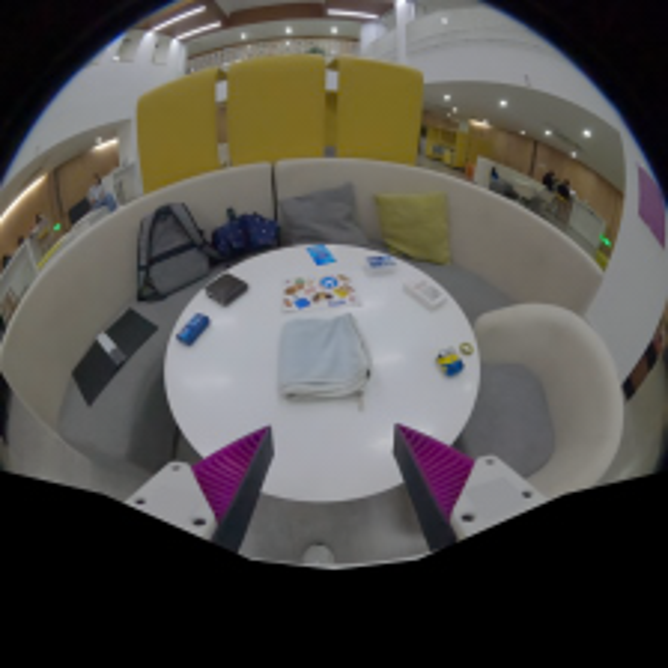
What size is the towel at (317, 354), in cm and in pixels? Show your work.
True size ≈ 18.8 cm
Opposite edges: (281, 354), (368, 354)
Size in pixels = 368 - 281 = 87 px
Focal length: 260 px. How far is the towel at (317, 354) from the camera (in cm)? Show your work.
Depth = focal length × true size / size in pixels = 260 × 18.8 / 87 = 56.2 cm
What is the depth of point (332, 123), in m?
1.21
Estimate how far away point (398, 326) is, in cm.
66.2
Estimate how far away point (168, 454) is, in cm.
87.9
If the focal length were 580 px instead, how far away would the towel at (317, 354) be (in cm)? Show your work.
Depth = focal length × true size / size in pixels = 580 × 18.8 / 87 = 125.3 cm
